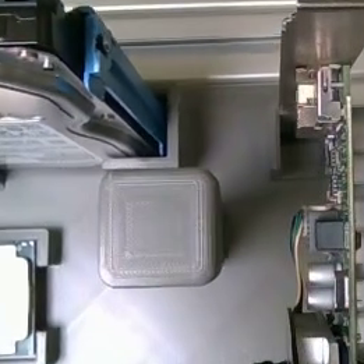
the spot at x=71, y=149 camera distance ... 232 millimetres
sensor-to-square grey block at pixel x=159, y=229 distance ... 135 millimetres
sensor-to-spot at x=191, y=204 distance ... 134 millimetres
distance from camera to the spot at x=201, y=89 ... 285 millimetres
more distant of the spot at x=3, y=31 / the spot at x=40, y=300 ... the spot at x=40, y=300
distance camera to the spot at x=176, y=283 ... 135 millimetres
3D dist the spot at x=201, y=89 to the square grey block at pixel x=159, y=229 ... 162 millimetres
